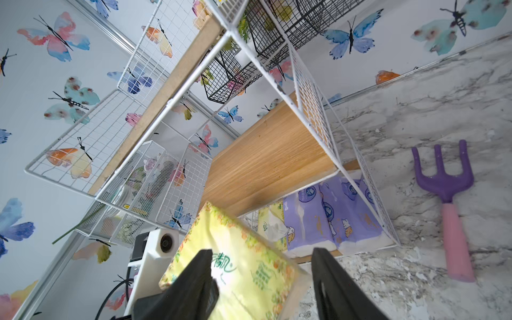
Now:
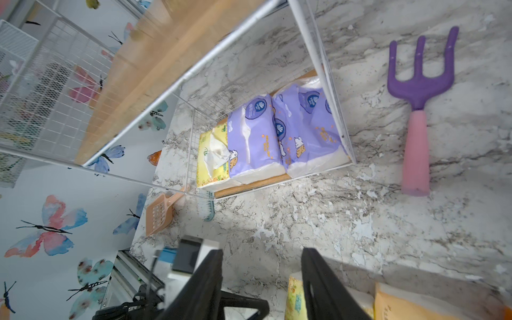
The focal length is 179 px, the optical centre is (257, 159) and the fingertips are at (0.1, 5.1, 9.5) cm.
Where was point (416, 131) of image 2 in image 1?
[449, 221]
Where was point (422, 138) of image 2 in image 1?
[456, 228]
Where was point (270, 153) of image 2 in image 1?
[323, 232]
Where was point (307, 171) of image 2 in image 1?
[356, 250]
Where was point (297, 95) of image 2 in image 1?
[340, 184]
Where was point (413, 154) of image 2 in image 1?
[451, 241]
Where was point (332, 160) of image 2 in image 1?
[378, 242]
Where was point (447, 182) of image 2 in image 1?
[492, 270]
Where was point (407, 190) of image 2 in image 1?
[453, 275]
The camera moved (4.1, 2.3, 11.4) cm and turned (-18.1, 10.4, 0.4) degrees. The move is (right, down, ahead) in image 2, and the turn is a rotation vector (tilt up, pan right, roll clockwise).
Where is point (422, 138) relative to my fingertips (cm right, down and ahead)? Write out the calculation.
Match in image 1: (456, 228)
Lens distortion: small
Corrected for the turn = (456, 228) rotated by (18.1, -10.4, -0.4) degrees = (387, 162)
Parallax in x = 387 - 422 = -35 px
Pixels from centre = 387 - 257 = 130 px
Depth = (focal length * move right - pixels from centre * move ahead) / parallax = (179 * 4.1 - 130 * 11.4) / (-35) = (733.9 - 1482) / (-35) = -748.1 / (-35) = 21.4 cm
Right of the camera ~ 19.8 cm
Down from the camera ~ -2.3 cm
Offset = (right, down, depth) - fingertips = (19.8, -2.3, 21.4) - (0.1, 5.1, 9.5) = (19.7, -7.4, 11.9) cm
Between the fingers? no
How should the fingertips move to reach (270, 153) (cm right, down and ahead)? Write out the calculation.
Match in image 1: (323, 232)
Lens distortion: small, but non-square pixels can throw off triangulation
Depth by eye ~ 28.1 cm
Right of the camera = (x - centre x) * depth / focal length = (270 - 257) * 28.1 / 179 = 2.0 cm
Down from the camera = (y - centre y) * depth / focal length = (153 - 159) * 28.1 / 179 = -0.9 cm
Offset = (right, down, depth) - fingertips = (2.0, -0.9, 28.1) - (0.1, 5.1, 9.5) = (1.9, -6.0, 18.6) cm
Between the fingers? no
